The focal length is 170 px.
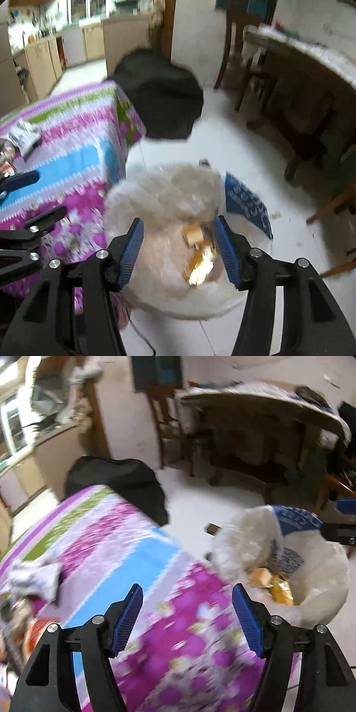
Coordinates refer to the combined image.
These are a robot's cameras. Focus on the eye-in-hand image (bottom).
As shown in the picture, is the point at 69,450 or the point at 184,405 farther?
the point at 69,450

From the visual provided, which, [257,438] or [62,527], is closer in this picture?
[62,527]

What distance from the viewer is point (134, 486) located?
1099 millimetres

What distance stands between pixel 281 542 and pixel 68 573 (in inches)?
15.77

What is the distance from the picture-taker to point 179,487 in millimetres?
1343

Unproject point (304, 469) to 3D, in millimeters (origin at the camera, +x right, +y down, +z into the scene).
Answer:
(1082, -581, 1069)

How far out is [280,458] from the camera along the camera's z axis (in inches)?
51.66

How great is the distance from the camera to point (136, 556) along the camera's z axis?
8.62 inches

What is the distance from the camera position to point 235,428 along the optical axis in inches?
28.86

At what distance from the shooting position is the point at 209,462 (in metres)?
1.651

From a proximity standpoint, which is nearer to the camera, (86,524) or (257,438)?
(86,524)

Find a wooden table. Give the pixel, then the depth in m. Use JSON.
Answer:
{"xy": [265, 408], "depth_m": 0.458}

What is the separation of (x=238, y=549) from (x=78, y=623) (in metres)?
0.262

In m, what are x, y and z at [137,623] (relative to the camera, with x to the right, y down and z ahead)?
(-0.043, 0.093, 0.155)

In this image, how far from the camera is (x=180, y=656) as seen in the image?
0.417 ft

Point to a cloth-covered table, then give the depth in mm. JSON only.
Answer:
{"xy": [122, 548], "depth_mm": 233}

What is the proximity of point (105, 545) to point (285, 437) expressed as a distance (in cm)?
179.4

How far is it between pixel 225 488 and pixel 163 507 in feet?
1.715

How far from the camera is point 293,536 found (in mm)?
295
